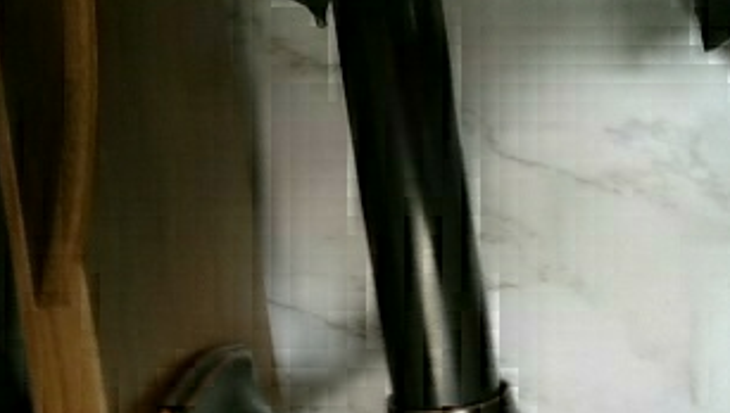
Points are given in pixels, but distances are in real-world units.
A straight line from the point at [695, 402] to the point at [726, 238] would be 2in long.
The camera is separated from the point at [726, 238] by 8in.
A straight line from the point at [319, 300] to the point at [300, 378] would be 1in long.
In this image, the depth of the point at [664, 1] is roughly 8in.
